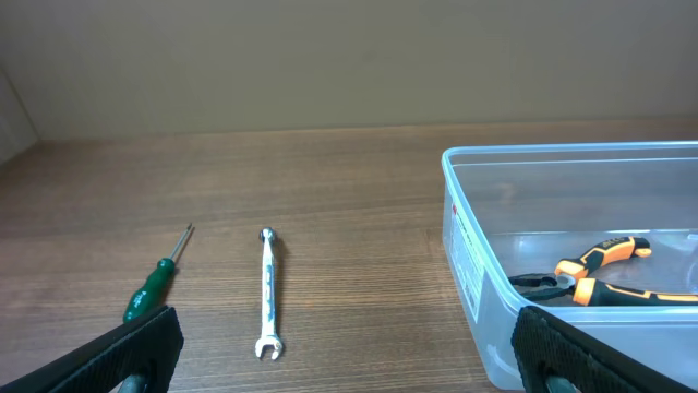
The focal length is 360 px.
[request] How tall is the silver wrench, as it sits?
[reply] Its top is 22 mm up.
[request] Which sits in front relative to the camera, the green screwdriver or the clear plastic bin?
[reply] Should be the green screwdriver.
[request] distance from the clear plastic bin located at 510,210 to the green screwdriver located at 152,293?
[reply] They're about 340 mm apart.
